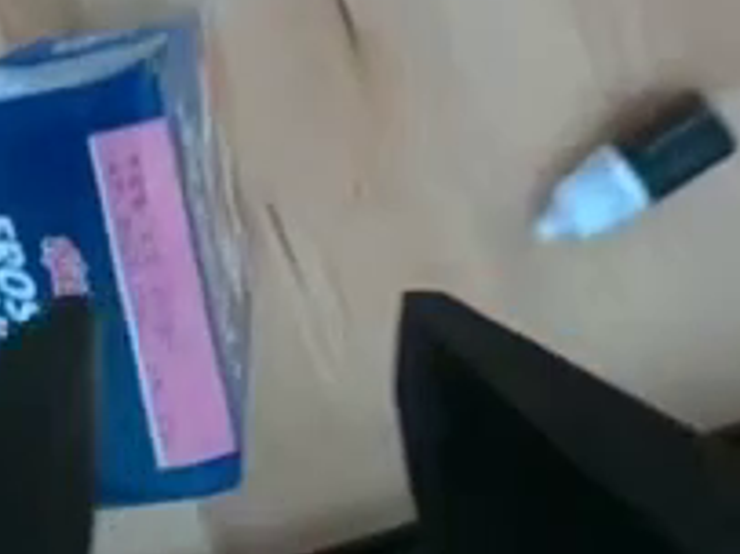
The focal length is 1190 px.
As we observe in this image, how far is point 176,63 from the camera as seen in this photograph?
0.678ft

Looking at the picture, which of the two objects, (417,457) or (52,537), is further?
(417,457)

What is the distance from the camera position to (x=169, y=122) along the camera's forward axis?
175mm

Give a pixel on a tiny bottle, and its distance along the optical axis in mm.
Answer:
(632, 169), 289 mm

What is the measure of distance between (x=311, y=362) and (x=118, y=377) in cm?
13.6

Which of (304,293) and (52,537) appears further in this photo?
(304,293)

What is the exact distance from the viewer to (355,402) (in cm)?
32.1

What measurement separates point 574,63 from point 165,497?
160 millimetres

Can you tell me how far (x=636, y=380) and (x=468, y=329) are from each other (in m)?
0.231

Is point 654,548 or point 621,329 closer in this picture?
point 654,548

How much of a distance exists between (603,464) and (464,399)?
0.018 m

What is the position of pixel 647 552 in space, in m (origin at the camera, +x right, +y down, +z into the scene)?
(0.015, 0.015, 0.070)

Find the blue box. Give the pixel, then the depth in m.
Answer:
(100,249), 0.177 m

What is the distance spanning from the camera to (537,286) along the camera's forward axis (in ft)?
1.027

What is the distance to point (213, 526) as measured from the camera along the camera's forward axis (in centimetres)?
32.9

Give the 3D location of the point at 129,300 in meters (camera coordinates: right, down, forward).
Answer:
(-0.037, 0.004, 0.180)

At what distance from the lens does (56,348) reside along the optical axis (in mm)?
90

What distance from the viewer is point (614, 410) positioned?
8.5 cm

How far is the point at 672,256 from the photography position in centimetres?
31.2
